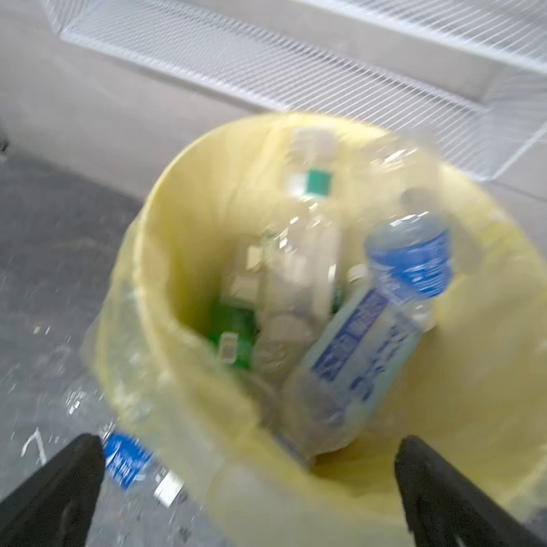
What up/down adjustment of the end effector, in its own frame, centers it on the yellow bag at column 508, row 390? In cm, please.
Down by 6 cm
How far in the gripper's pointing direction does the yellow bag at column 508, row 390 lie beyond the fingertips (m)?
0.08 m
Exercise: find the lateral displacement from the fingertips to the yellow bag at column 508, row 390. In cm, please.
Right by 16 cm
